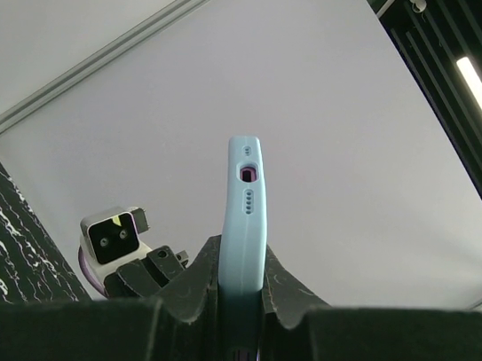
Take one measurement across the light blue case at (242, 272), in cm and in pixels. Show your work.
Real span ~ 1.3 cm
Edge pixels: (218, 271), (263, 274)
Span in pixels = sqrt((263 - 218)**2 + (274 - 271)**2) = 45 px
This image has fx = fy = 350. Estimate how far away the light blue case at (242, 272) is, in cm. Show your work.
Depth = focal length * real span / span in pixels = 350 * 1.3 / 45 = 10.1 cm
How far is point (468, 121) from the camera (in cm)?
246.9
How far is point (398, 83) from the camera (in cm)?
82.8
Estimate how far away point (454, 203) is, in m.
0.854
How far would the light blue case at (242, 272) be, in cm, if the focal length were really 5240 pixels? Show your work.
Depth = focal length * real span / span in pixels = 5240 * 1.3 / 45 = 151.4 cm
